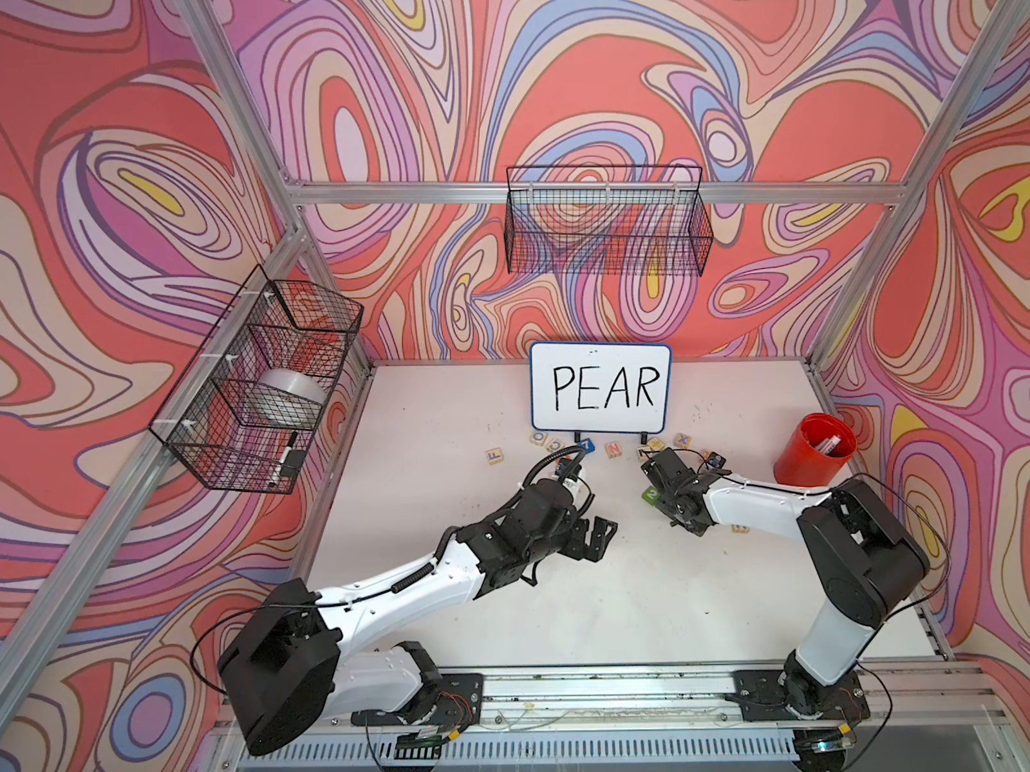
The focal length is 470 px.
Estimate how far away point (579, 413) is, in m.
1.043
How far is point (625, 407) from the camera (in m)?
1.037
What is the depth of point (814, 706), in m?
0.677
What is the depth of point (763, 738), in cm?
72.0
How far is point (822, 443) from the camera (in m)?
0.954
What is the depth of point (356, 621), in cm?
44.5
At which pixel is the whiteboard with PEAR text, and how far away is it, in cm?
(590, 387), 102.4 cm
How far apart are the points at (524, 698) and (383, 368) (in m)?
0.855
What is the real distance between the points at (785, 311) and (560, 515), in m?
0.850
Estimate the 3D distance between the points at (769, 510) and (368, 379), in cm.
102.4
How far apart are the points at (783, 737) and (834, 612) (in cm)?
32.5
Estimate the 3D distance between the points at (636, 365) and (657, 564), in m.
0.399
